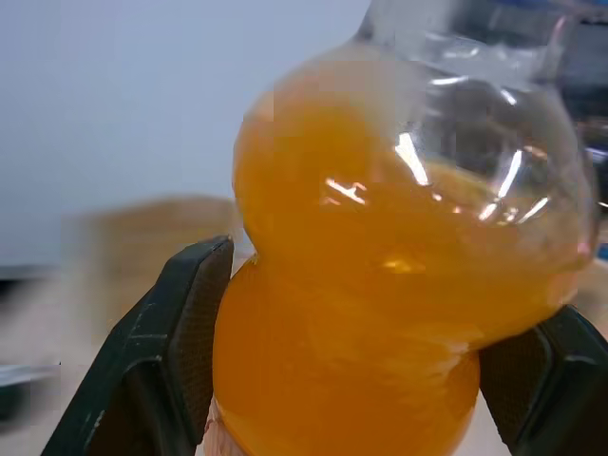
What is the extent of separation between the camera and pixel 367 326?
2.47 inches

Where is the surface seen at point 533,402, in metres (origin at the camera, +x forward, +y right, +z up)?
(0.064, 0.039, -0.030)

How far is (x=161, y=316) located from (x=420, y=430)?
0.052 metres

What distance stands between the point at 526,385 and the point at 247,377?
0.049 meters

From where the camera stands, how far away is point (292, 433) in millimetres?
68

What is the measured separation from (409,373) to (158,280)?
49mm

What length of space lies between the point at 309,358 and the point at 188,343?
0.069 ft

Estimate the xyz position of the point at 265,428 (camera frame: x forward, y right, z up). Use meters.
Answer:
(0.069, -0.007, -0.037)

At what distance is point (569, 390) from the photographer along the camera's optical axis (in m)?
0.060

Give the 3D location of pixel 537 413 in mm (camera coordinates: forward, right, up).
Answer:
(64, 40, -32)

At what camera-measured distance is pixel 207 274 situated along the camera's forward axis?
7.3 centimetres

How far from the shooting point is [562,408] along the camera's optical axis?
6.1cm

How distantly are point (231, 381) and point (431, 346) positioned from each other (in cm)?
3.7

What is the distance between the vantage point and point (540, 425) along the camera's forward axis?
0.210 feet

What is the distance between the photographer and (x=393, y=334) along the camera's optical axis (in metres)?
0.063

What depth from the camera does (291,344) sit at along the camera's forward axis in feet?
0.215

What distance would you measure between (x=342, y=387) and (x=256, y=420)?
18mm

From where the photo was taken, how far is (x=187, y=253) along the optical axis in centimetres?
7.9
